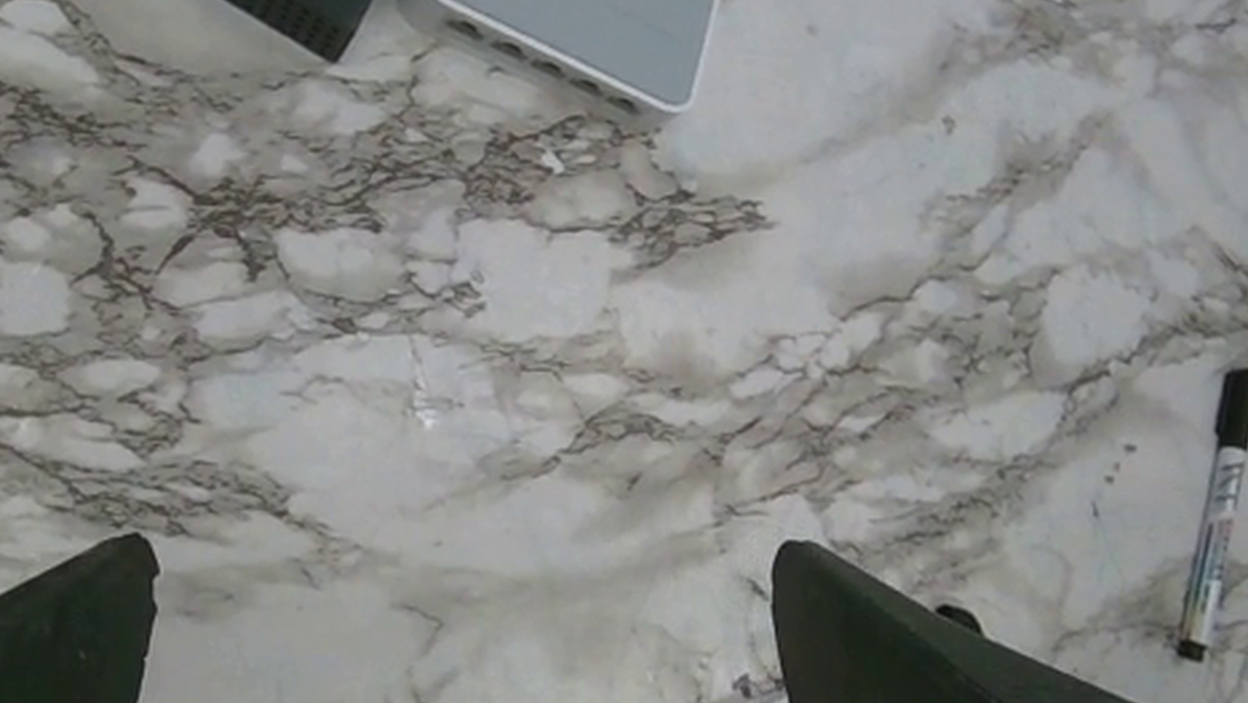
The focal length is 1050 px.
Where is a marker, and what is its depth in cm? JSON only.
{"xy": [1238, 399], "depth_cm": 48.2}
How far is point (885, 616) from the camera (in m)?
0.11
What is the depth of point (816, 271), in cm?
39.8
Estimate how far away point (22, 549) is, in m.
0.29
